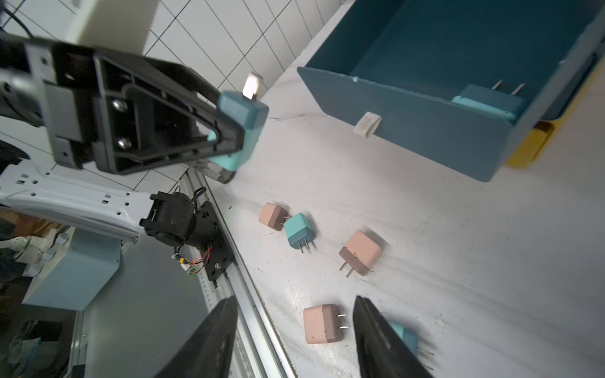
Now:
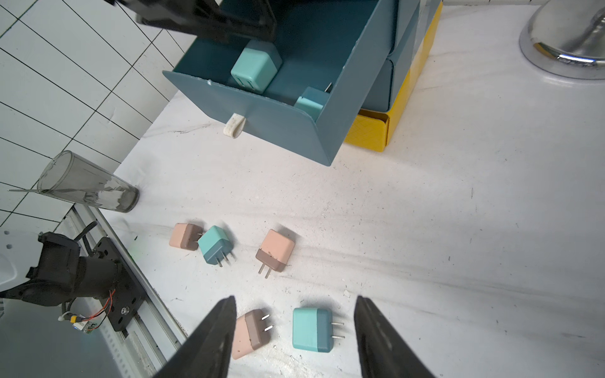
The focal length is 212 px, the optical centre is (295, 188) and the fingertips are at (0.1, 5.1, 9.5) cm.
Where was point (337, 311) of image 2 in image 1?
[426, 337]
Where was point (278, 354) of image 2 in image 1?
[350, 355]
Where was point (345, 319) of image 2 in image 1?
[434, 350]
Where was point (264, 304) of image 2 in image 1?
[341, 302]
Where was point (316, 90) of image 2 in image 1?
[482, 88]
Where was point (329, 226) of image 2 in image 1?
[427, 242]
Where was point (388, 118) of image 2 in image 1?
[553, 128]
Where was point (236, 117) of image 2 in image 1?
[371, 116]
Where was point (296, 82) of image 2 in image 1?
[445, 76]
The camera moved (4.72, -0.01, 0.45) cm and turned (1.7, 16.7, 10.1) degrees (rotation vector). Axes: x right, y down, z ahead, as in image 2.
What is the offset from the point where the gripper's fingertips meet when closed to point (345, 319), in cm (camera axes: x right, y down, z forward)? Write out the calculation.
In image 1: (434, 350)
Lens distortion: small
With the camera's turn undone = (434, 350) rotated by (-1.7, -16.7, -10.1) degrees = (382, 317)
Shift in x = 382 - 345 = 37 px
Pixels from centre = 382 - 295 = 87 px
Depth = (focal length * move right - pixels from centre * move ahead) / shift = (212 * 4.72 - 87 * 0.45) / 37 = (1000.64 - 39.15) / 37 = 961.49 / 37 = 26.0 cm
Right of the camera ~ 6.1 cm
Down from the camera ~ 14.9 cm
Offset = (right, down, depth) - fingertips = (6.1, 14.9, 26.0) - (0.1, 5.1, 9.5) = (6.0, 9.8, 16.5) cm
Between the fingers? no
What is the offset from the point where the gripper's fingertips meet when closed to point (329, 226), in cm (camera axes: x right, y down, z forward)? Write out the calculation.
In image 1: (427, 242)
Lens distortion: small
With the camera's turn undone = (427, 242) rotated by (-1.7, -16.7, -10.1) degrees = (360, 225)
Shift in x = 360 - 329 = 31 px
Pixels from centre = 360 - 295 = 65 px
Depth = (focal length * move right - pixels from centre * move ahead) / shift = (212 * 4.72 - 65 * 0.45) / 31 = (1000.64 - 29.25) / 31 = 971.39 / 31 = 31.3 cm
Right of the camera ~ 5.0 cm
Down from the camera ~ 5.1 cm
Offset = (right, down, depth) - fingertips = (5.0, 5.1, 31.3) - (0.1, 5.1, 9.5) = (4.9, 0.0, 21.8) cm
Between the fingers? no
